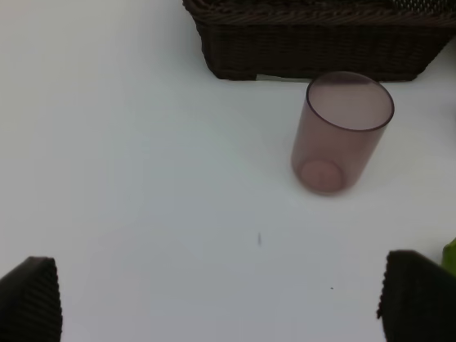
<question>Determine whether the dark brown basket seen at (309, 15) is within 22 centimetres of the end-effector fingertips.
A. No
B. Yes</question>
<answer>A.</answer>
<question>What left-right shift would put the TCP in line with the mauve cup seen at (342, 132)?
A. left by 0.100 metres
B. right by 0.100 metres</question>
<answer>B.</answer>
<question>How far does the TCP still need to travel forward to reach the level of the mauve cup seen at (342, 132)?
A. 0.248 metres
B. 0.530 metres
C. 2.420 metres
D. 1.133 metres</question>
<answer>A.</answer>
